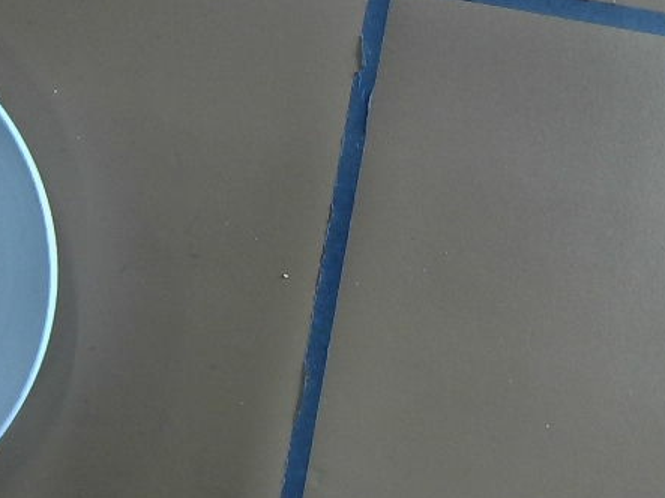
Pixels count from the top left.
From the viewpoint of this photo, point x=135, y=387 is 32cm away.
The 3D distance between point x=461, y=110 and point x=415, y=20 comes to 5cm.
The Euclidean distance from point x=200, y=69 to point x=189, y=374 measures 14cm.
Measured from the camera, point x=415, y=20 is 31cm away.
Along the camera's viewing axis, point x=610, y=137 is 31cm out.
